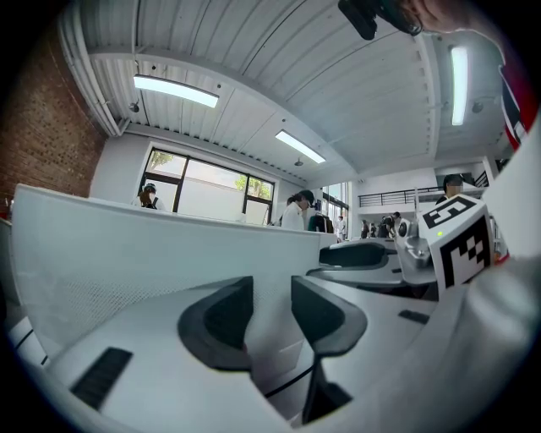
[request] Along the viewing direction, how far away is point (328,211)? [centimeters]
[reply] Point (328,211) is at a depth of 538 cm.
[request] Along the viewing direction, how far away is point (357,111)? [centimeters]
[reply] Point (357,111) is at a depth of 137 cm.
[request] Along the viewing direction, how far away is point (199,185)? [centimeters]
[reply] Point (199,185) is at a depth of 275 cm.
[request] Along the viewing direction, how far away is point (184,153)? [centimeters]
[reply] Point (184,153) is at a depth of 244 cm.
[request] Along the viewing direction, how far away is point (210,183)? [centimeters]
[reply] Point (210,183) is at a depth of 291 cm.
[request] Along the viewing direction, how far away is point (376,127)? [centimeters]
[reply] Point (376,127) is at a depth of 154 cm.
